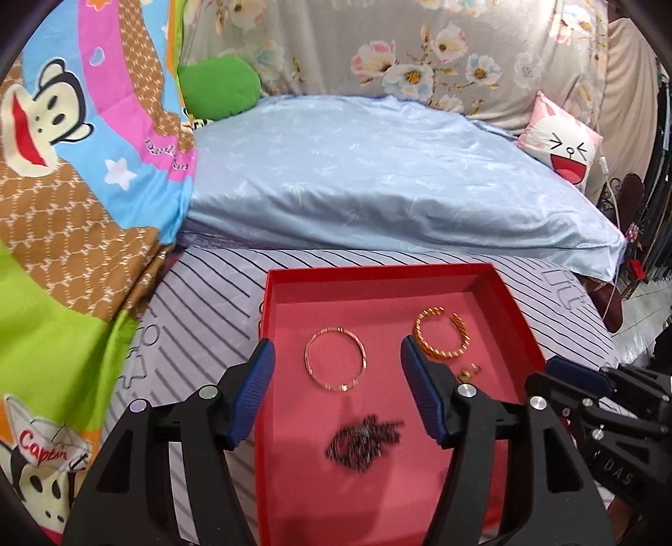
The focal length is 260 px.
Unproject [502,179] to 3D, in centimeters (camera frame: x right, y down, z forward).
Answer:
(38.7, -21.8, 48.3)

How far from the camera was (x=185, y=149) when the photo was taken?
42.5 cm

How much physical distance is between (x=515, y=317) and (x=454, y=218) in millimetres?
218

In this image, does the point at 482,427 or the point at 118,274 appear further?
the point at 118,274

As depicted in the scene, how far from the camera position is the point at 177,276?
28.0cm

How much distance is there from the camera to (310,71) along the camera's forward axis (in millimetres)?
789

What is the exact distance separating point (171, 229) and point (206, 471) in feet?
1.21

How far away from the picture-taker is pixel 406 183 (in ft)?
1.30

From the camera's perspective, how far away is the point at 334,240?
39.7 cm

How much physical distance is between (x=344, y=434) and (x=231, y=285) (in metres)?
0.20

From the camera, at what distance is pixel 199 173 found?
1.279 ft

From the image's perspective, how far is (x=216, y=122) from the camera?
2.194ft

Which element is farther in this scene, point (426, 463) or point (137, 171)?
point (137, 171)

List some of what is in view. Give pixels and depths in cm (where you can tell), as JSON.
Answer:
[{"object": "red tray", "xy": [378, 279], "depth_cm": 25.0}, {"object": "thin rose-gold bangle", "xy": [334, 360]}, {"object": "twisted gold cuff", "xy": [441, 338], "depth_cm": 23.9}, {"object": "dark beaded chain", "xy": [363, 439]}, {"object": "green cushion", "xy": [219, 85], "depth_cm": 64.3}, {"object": "colourful cartoon blanket", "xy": [75, 177]}]

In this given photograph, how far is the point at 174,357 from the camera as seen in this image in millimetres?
208

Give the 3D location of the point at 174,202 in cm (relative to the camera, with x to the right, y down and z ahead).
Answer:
(-24.2, -10.6, 32.3)

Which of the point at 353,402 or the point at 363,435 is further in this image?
the point at 353,402

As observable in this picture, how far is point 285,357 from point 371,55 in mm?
1068
